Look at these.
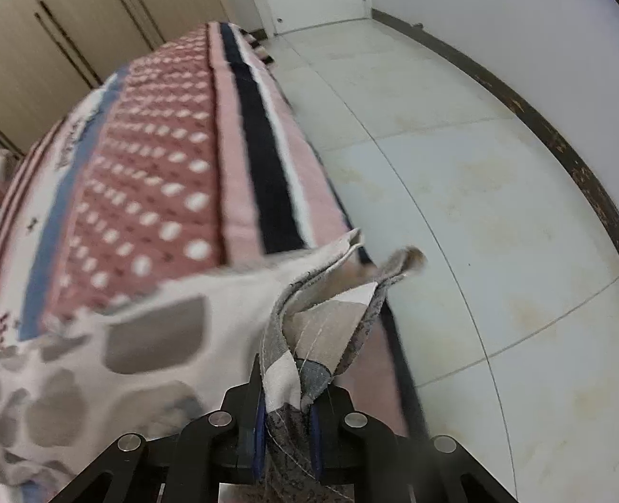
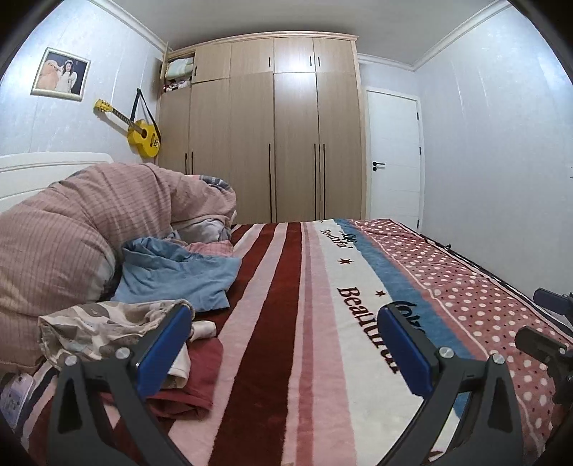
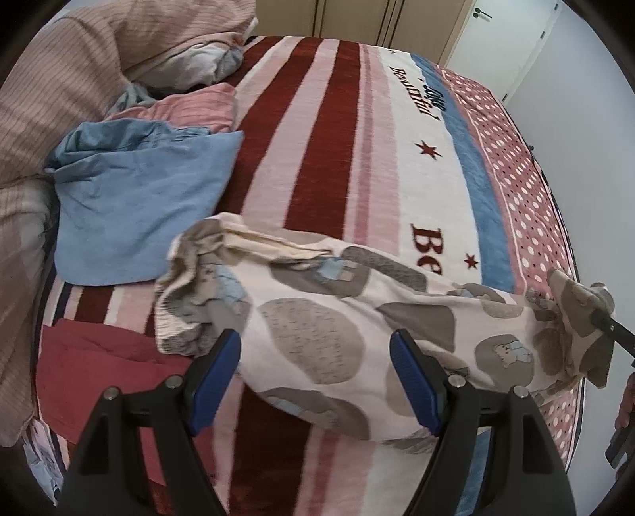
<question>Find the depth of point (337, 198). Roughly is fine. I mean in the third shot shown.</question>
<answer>Roughly 319 mm</answer>
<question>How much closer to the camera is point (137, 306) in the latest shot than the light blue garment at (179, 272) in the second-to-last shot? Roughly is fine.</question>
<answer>288 mm</answer>
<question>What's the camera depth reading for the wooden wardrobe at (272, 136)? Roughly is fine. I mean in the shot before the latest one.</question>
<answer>Roughly 1883 mm</answer>
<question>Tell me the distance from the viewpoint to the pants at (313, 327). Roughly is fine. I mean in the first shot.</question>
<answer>Roughly 104 mm</answer>
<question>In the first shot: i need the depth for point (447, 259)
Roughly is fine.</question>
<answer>Roughly 752 mm</answer>
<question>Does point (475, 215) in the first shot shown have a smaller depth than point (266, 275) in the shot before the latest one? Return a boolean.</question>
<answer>False</answer>
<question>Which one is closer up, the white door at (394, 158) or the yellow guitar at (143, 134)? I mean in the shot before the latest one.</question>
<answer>The yellow guitar</answer>
